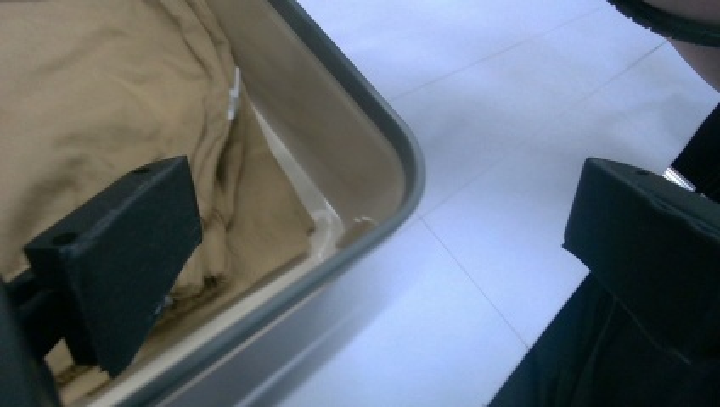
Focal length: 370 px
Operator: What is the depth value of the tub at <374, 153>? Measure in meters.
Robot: 0.181
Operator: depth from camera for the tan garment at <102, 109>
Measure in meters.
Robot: 0.179
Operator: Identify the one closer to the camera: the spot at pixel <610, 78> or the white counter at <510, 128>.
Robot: white counter at <510, 128>
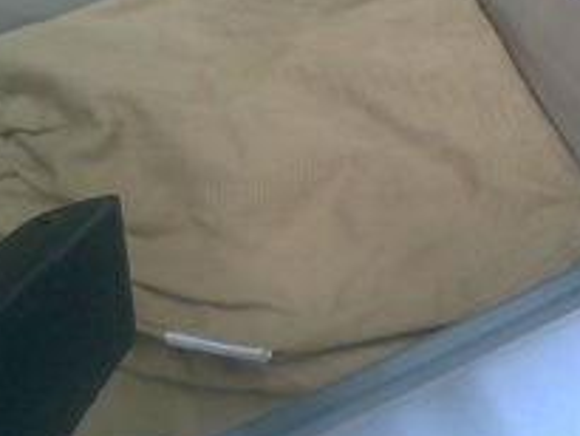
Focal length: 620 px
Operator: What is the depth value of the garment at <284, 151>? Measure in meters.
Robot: 0.205
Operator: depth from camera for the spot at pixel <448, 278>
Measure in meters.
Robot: 0.186
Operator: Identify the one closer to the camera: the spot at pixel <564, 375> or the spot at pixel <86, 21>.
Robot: spot at pixel <564, 375>
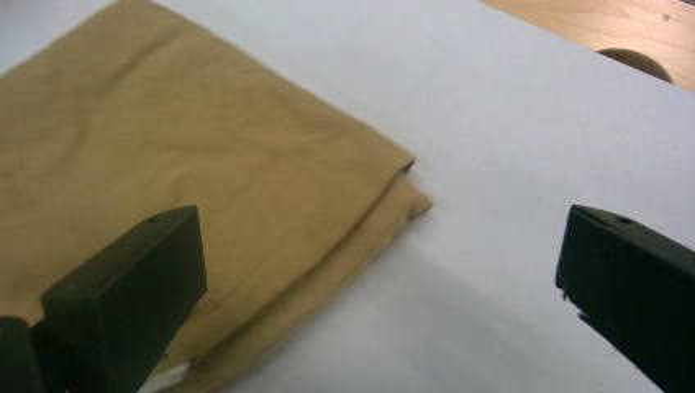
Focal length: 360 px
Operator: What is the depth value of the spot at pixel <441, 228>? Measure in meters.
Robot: 0.152
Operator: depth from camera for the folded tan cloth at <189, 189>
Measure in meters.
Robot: 0.151
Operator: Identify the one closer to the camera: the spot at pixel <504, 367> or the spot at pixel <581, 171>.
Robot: spot at pixel <504, 367>
